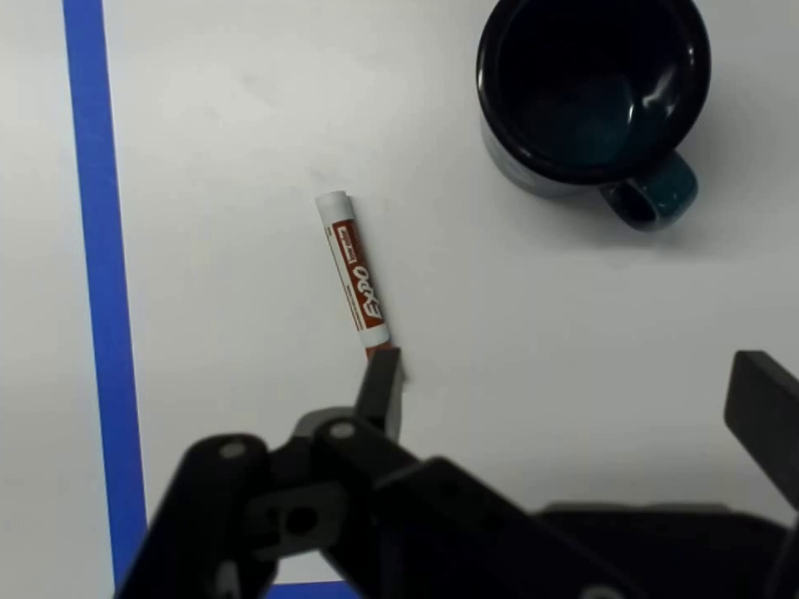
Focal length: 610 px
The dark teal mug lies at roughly thirty-five centimetres from the camera.
